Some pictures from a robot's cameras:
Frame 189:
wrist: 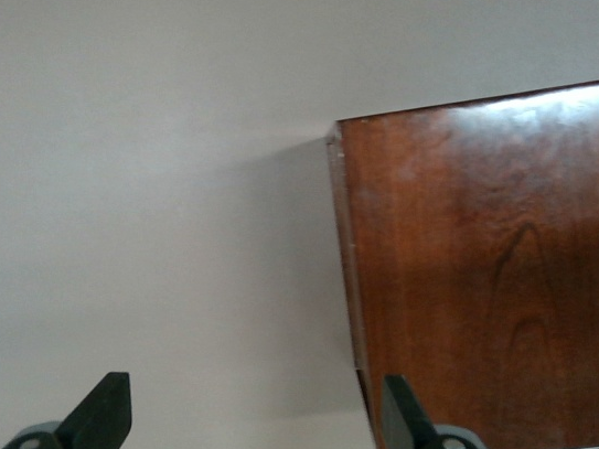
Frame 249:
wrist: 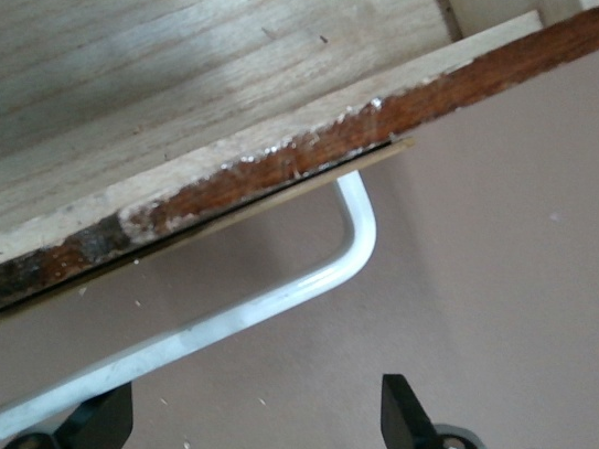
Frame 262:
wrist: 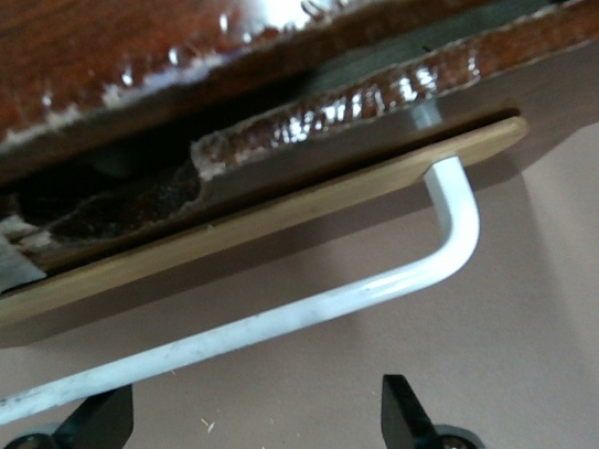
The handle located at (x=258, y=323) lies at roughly 0.117 m from the camera.
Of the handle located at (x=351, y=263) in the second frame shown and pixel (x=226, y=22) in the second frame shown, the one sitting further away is pixel (x=226, y=22) in the second frame shown.
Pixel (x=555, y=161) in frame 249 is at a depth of 0.306 m.
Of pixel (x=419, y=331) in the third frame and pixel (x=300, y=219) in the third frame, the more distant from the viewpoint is pixel (x=419, y=331) in the third frame.
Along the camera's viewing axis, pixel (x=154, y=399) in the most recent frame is 0.263 m out.
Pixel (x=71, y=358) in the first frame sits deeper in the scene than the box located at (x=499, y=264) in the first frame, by 0.243 m.
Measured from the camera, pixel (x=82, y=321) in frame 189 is 0.628 m away.
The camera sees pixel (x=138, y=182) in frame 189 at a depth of 0.600 m.
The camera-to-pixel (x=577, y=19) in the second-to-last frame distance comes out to 0.114 m.
